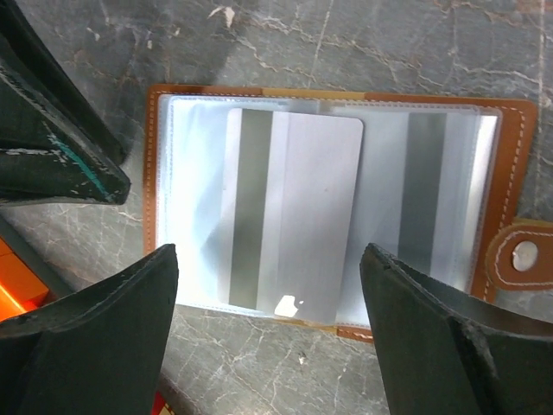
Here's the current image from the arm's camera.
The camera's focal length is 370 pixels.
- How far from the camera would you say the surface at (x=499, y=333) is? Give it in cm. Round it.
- 6 cm.
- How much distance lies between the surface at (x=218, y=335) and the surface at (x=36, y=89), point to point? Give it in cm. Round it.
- 13 cm.
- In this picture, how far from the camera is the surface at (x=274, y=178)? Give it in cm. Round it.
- 15 cm.
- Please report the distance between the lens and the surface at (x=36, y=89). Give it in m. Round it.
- 0.12 m.
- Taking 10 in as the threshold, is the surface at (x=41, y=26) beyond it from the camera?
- No.
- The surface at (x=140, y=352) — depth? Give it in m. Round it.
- 0.10 m.
